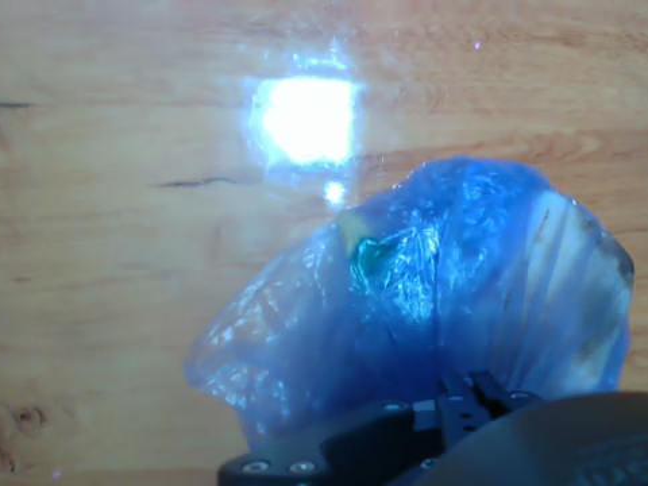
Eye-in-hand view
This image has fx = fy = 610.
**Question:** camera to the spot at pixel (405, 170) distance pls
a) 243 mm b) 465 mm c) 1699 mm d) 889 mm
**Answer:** b

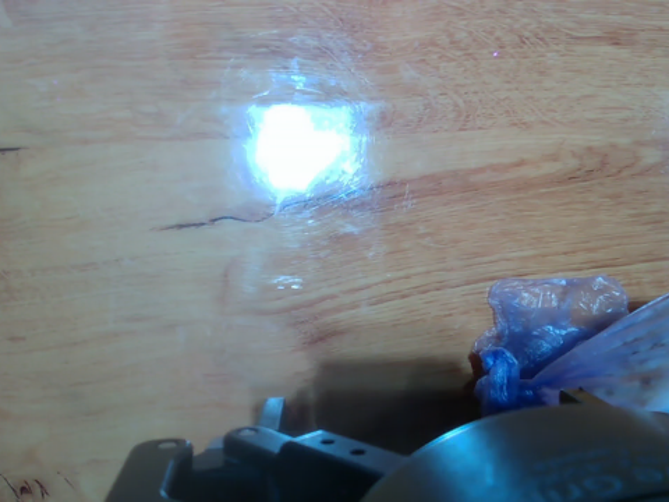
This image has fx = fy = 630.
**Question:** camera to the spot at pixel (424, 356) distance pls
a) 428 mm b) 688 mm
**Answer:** a

